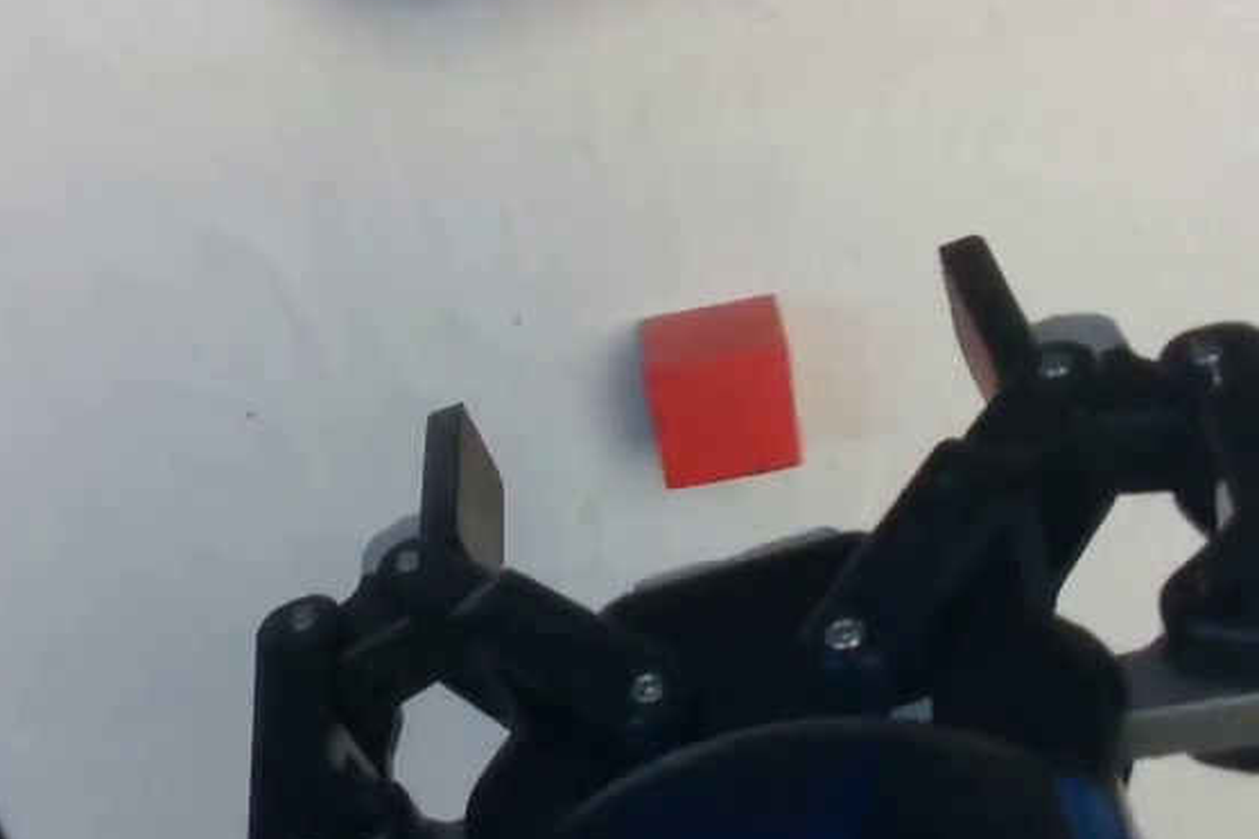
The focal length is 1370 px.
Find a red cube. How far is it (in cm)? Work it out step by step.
Location: (719, 367)
Edge pixels: (705, 309), (737, 476)
Apparent size = sqrt((737 - 705)^2 + (476 - 309)^2) = 170 px
Actual size ≈ 6.3 cm
Depth = focal length * actual size / apparent size = 1370 * 6.3 / 170 = 50.8 cm
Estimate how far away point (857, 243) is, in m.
0.495
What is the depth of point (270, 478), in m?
0.555
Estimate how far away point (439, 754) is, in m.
0.622
